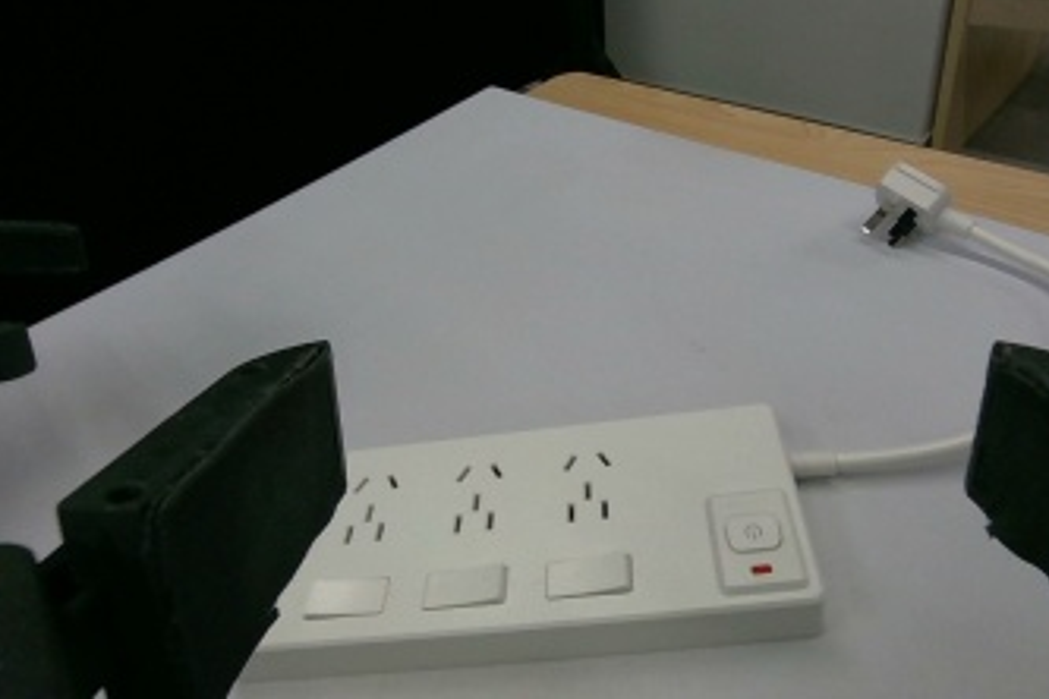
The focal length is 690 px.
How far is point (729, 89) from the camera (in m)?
1.648
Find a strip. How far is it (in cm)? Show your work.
Location: (556, 543)
Edges: (515, 434), (536, 657)
Size in pixels = sqrt((536 - 515)**2 + (657 - 434)**2) = 224 px
Actual size ~ 8.7 cm
Depth = focal length * actual size / size in pixels = 690 * 8.7 / 224 = 26.8 cm
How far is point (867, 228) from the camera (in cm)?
38.2
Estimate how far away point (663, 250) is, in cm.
41.1
